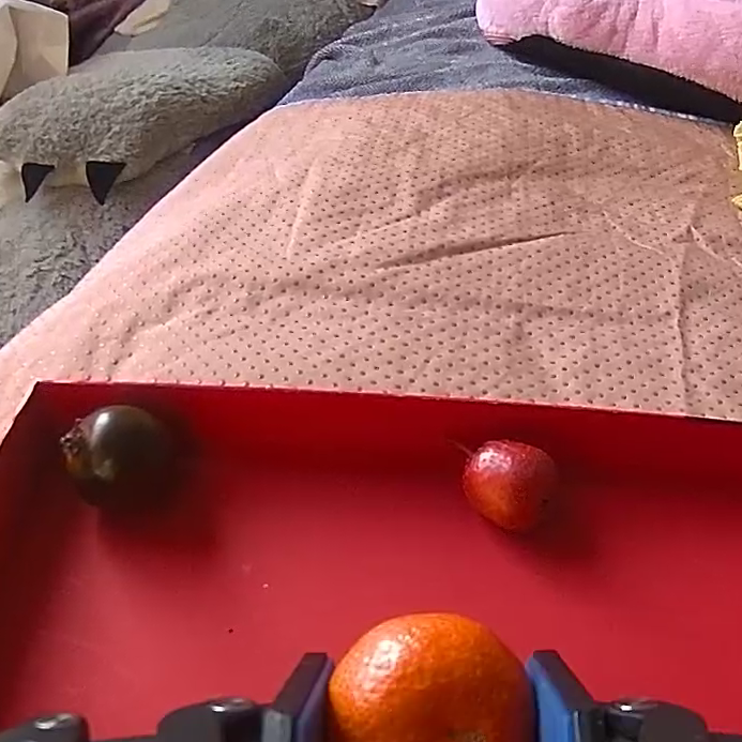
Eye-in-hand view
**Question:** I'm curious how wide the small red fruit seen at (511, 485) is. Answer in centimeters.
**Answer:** 3.2 cm.

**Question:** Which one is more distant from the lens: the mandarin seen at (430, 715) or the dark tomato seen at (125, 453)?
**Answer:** The dark tomato.

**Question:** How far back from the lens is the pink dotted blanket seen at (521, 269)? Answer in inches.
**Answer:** 15.4 in.

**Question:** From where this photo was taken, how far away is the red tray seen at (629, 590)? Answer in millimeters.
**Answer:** 261 mm.

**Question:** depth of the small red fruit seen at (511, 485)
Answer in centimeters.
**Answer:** 26.0 cm.

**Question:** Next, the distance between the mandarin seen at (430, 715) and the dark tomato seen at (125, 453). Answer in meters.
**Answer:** 0.163 m.

